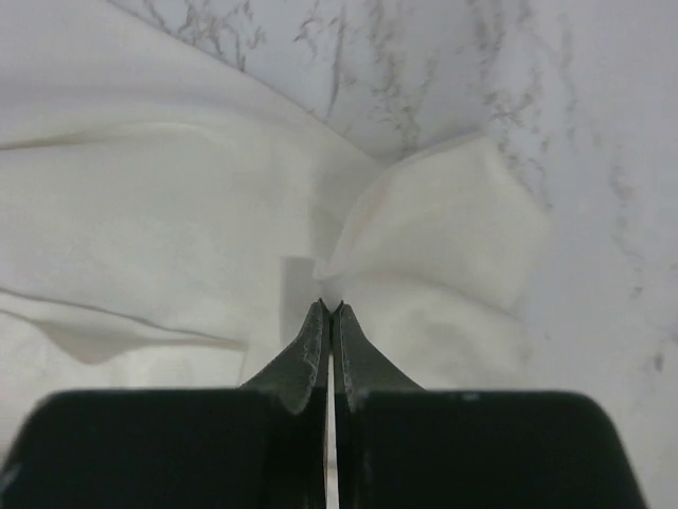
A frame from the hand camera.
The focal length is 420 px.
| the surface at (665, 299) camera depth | 25.5 cm |
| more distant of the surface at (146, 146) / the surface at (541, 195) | The surface at (541, 195) |
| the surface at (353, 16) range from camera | 18.6 cm |
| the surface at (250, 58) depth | 18.3 cm |
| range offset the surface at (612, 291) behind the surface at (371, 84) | 5.2 cm |
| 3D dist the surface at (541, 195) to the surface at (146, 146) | 20.1 cm |
